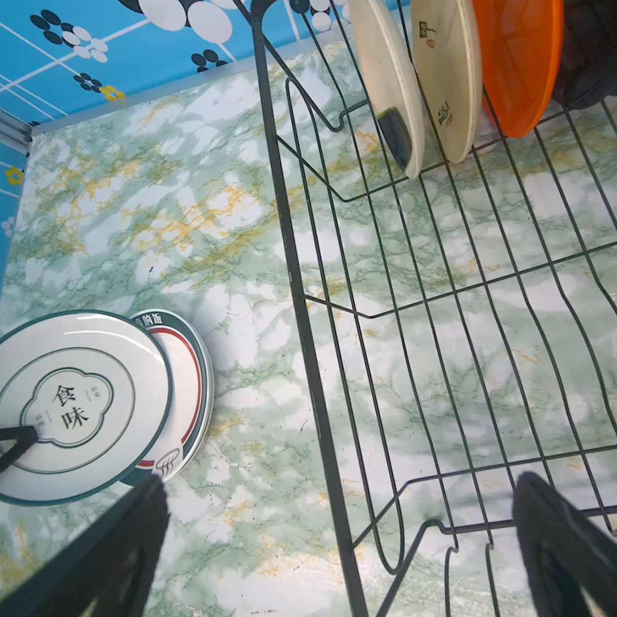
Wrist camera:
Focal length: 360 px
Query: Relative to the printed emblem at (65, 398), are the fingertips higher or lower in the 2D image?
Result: lower
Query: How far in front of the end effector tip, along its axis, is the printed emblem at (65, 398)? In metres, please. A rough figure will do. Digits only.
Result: 0.23
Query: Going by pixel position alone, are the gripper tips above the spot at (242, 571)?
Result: yes
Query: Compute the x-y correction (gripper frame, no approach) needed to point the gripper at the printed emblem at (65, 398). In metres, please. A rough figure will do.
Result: 0.29 left; 0.18 down
